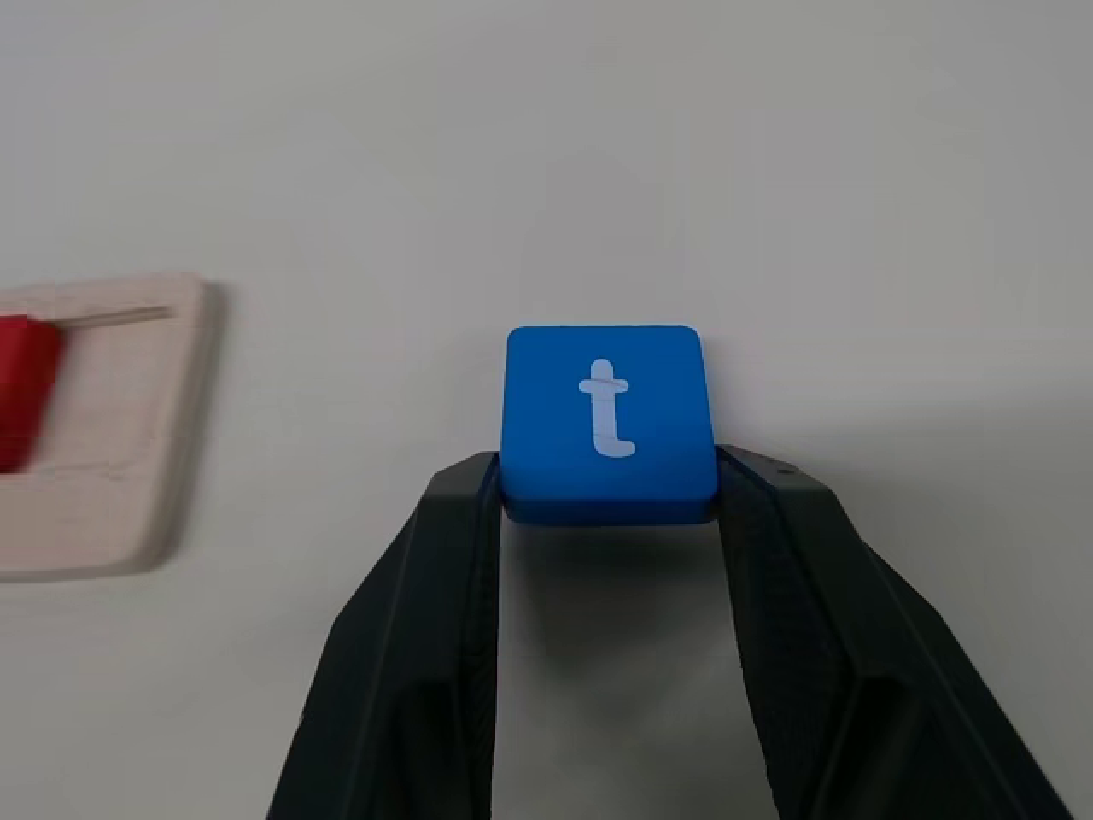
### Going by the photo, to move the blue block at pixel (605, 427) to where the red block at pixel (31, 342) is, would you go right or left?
Left.

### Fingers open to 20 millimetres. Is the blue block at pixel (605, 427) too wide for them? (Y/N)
Y.

